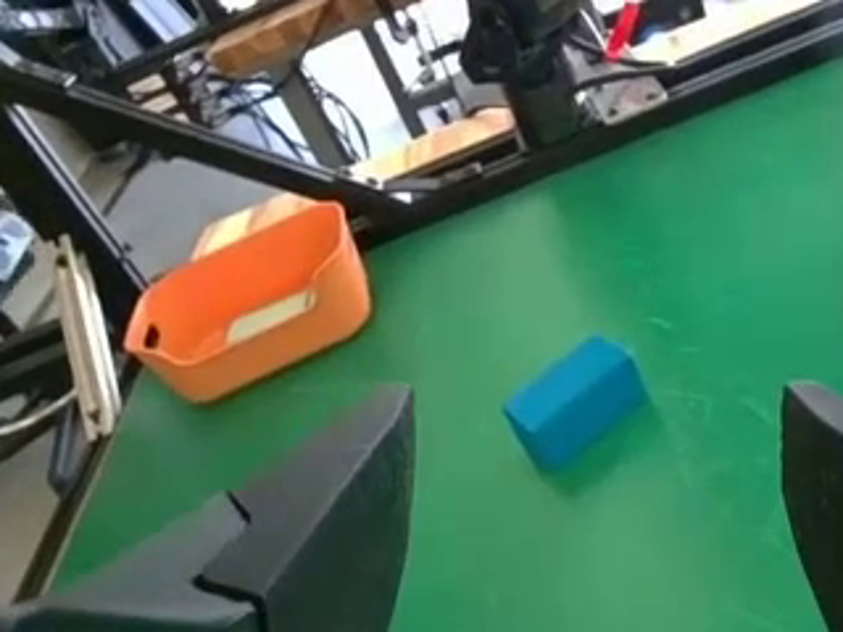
Prompt: Tell me how long the blue block at (578, 398) is, end to end.
Response: around 6.3 cm

Prompt: Give your best guess for how wide the blue block at (578, 398) is.
Response: roughly 3.8 cm

